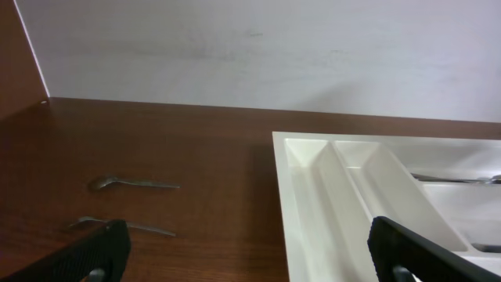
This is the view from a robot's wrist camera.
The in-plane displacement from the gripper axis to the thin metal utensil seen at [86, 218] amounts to 20.3 cm to the left and 15.0 cm down.
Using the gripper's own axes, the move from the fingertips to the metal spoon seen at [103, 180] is 21.8 cm to the left, 14.3 cm down and 23.8 cm forward.
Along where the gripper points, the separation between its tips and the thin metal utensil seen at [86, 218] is 16.6 cm.
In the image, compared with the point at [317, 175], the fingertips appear lower.
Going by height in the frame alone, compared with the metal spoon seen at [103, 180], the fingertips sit lower.
